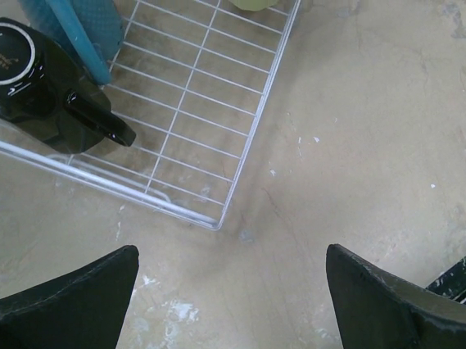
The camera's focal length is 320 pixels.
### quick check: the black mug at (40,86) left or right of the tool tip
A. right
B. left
B

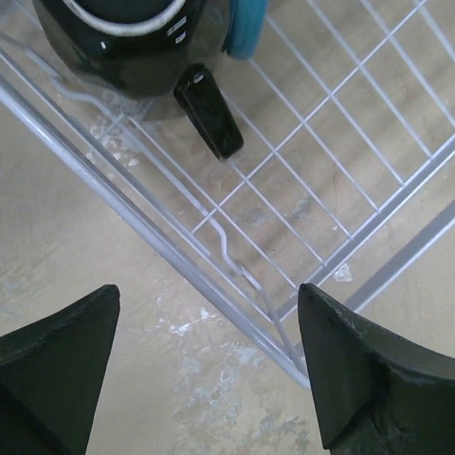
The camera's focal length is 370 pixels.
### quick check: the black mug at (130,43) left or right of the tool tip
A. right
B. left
B

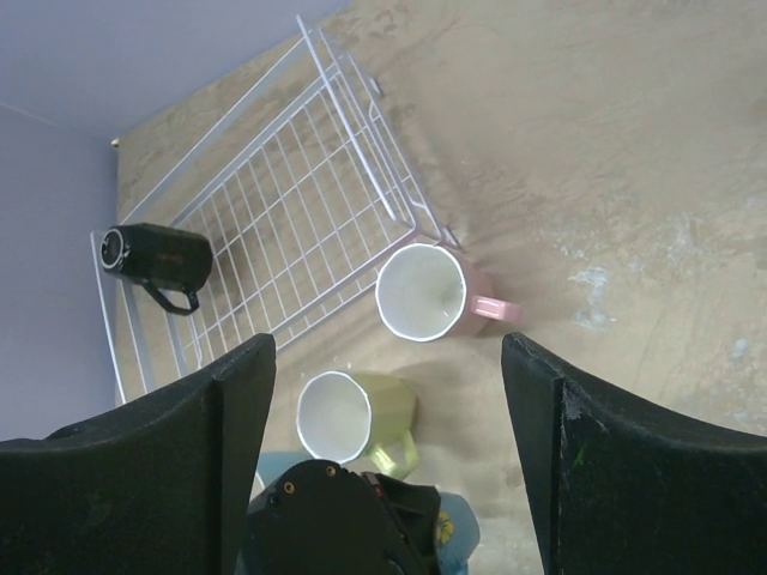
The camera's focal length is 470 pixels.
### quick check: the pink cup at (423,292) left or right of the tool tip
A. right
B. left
A

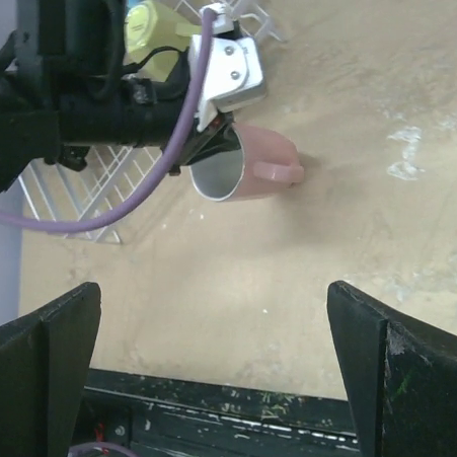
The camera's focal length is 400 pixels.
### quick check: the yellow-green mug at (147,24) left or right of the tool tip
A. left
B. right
A

